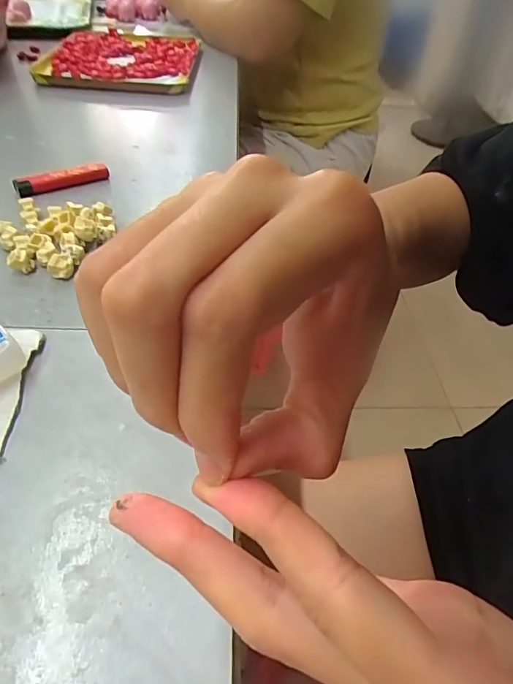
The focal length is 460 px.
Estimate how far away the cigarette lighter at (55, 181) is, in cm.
41.0
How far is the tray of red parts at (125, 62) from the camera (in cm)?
68.1
